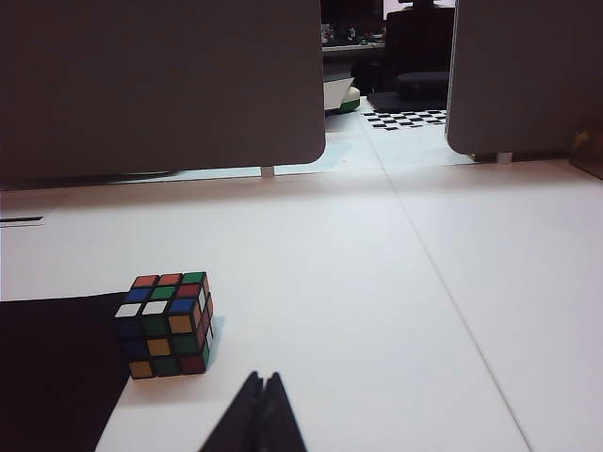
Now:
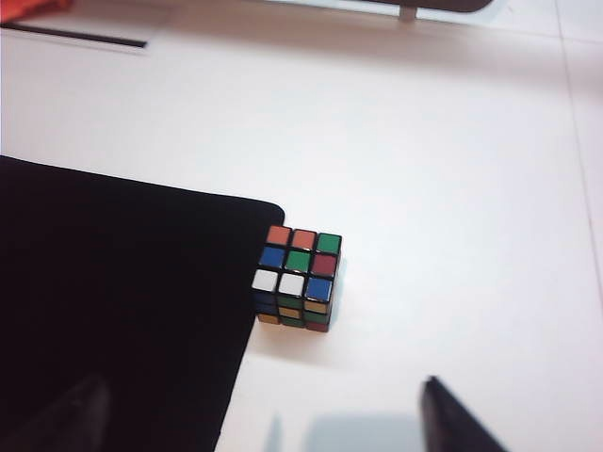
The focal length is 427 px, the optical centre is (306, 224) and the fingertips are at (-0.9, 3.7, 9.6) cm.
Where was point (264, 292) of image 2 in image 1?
[128, 319]
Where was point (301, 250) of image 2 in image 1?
[166, 285]
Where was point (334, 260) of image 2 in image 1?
[199, 286]
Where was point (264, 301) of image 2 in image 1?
[130, 336]
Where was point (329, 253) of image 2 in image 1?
[193, 283]
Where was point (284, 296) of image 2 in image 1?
[148, 318]
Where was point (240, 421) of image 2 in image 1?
out of view
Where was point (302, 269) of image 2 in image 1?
[166, 296]
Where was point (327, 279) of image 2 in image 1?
[191, 298]
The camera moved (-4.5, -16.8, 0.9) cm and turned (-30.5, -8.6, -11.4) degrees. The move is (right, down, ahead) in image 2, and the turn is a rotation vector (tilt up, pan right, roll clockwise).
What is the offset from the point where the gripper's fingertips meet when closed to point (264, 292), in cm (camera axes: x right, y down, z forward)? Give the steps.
Match in image 1: (128, 319)
Lens distortion: small
With the camera's turn undone = (128, 319) rotated by (30.5, 8.6, 11.4) degrees = (202, 56)
Parallax in y = 56 - 292 = -236 px
Pixels from centre = 56 - 224 = -168 px
Depth = (focal length * move down - pixels from centre * move ahead) / parallax = (427 * (-16.8) - (-168) * 0.9) / (-236) = (-7173.6 - (-151.2)) / (-236) = -7022.4 / (-236) = 29.8 cm
Right of the camera = (x - centre x) * depth / focal length = (264 - 306) * 29.8 / 427 = -2.9 cm
Down from the camera = (y - centre y) * depth / focal length = (292 - 224) * 29.8 / 427 = 4.7 cm
Offset = (right, down, depth) - fingertips = (-2.9, 4.7, 29.8) - (-0.9, 3.7, 9.6) = (-2.0, 1.0, 20.2) cm
Would closing now pinch that exact spot? no
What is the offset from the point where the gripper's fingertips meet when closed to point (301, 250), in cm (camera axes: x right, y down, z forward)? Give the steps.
Match in image 1: (166, 285)
Lens distortion: small
With the camera's turn undone = (166, 285) rotated by (30.5, 8.6, 11.4) degrees = (241, 27)
Parallax in y = 27 - 250 = -223 px
Pixels from centre = 27 - 224 = -197 px
Depth = (focal length * move down - pixels from centre * move ahead) / parallax = (427 * (-16.8) - (-197) * 0.9) / (-223) = (-7173.6 - (-177.3)) / (-223) = -6996.3 / (-223) = 31.4 cm
Right of the camera = (x - centre x) * depth / focal length = (301 - 306) * 31.4 / 427 = -0.4 cm
Down from the camera = (y - centre y) * depth / focal length = (250 - 224) * 31.4 / 427 = 1.9 cm
Offset = (right, down, depth) - fingertips = (-0.4, 1.9, 31.4) - (-0.9, 3.7, 9.6) = (0.5, -1.8, 21.8) cm
Would closing now pinch that exact spot? no
